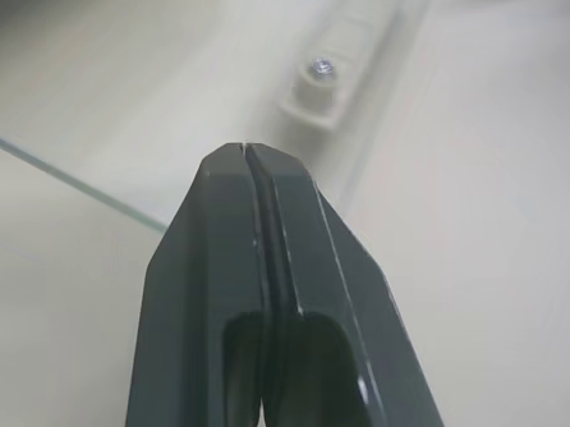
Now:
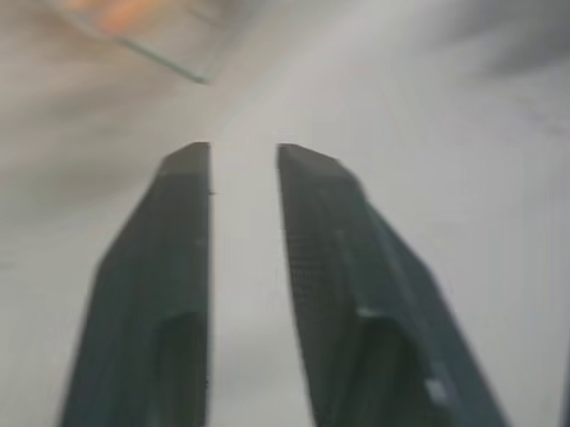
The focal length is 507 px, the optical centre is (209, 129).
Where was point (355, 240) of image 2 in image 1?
on the gripper
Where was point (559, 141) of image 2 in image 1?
out of view
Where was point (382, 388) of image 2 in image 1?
on the gripper
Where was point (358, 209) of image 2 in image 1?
on the gripper
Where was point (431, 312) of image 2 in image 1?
on the gripper
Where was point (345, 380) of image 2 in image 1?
on the gripper
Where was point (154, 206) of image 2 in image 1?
on the gripper
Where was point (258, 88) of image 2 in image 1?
hidden
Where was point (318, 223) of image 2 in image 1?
on the gripper
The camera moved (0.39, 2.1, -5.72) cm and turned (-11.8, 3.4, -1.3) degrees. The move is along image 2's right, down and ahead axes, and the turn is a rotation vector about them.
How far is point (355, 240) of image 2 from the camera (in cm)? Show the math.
In image 1: it moves with the camera, so can't triangulate
Estimated depth ≈ 6.7 cm
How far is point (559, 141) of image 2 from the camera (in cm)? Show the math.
In image 1: out of view, so can't triangulate
Estimated depth ≈ 21.0 cm
